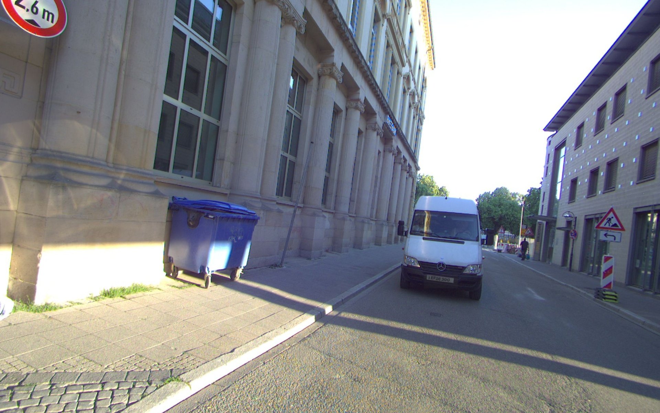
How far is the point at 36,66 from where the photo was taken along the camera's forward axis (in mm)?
3882

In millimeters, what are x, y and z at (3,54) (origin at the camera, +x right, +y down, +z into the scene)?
(-3507, -1655, 3623)

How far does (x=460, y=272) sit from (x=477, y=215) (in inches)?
74.8

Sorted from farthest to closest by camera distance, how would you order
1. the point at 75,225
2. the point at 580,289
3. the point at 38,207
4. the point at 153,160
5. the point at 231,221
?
the point at 580,289, the point at 231,221, the point at 153,160, the point at 75,225, the point at 38,207

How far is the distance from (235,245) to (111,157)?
2214 millimetres

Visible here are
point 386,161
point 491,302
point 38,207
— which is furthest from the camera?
point 386,161

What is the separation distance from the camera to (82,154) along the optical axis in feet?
13.1

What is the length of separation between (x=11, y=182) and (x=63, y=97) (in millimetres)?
1053

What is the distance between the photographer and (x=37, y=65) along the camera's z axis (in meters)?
3.89

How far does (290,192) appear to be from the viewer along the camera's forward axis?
35.0 ft

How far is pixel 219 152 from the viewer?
23.6 ft

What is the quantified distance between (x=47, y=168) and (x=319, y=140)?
7729mm

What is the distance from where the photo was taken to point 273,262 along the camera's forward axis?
8.31m

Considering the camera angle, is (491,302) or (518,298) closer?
(491,302)

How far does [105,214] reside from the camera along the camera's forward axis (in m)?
4.21

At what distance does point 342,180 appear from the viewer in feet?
44.6

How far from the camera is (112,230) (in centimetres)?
433

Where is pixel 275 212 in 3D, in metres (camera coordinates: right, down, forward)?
(-1.34, -0.08, 8.17)

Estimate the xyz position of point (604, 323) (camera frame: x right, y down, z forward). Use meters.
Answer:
(6.16, 2.33, 7.64)

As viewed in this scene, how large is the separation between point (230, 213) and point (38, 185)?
260cm

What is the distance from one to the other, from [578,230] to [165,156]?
2392cm

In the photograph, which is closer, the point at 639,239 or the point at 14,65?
the point at 14,65

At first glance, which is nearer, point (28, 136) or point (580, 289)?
point (28, 136)
